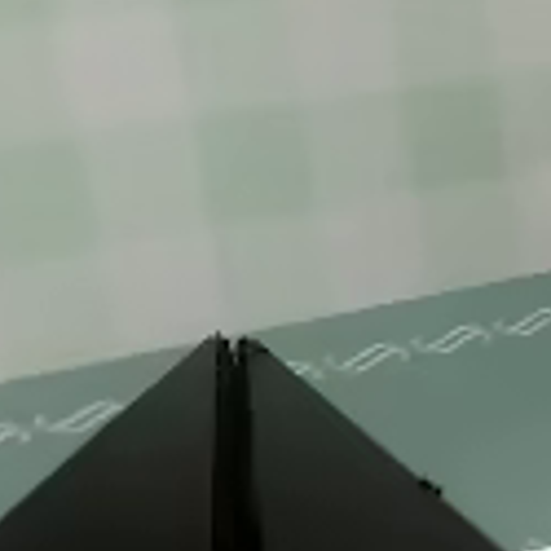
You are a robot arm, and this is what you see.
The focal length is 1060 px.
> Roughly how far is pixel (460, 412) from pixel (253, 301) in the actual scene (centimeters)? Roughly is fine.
9cm.
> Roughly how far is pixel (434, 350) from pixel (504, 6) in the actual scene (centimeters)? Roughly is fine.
13cm.
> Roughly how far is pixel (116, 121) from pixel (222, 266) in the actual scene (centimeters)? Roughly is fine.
6cm.
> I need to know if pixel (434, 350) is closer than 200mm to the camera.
No.
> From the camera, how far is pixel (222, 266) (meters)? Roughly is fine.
0.36m.
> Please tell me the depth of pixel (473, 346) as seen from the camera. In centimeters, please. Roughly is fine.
40cm.
